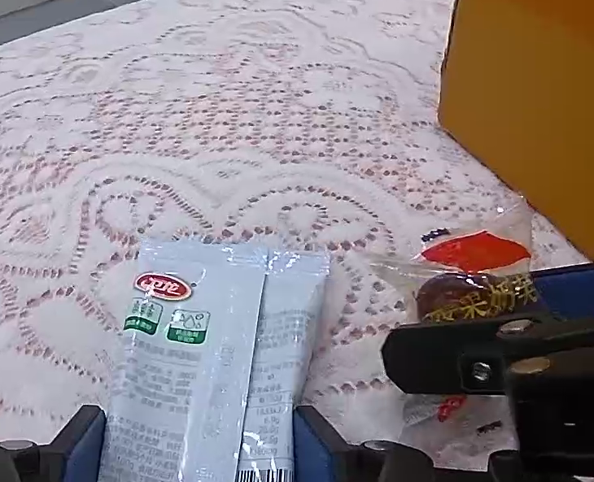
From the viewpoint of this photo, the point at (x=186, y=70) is 12 inches away.
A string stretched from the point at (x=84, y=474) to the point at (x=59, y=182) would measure 6 inches.
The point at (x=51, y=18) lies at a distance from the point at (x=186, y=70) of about 48 inches.
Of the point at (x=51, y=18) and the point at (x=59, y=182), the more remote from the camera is the point at (x=51, y=18).
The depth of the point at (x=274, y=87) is 12 inches.
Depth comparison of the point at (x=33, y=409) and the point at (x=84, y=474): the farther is the point at (x=33, y=409).
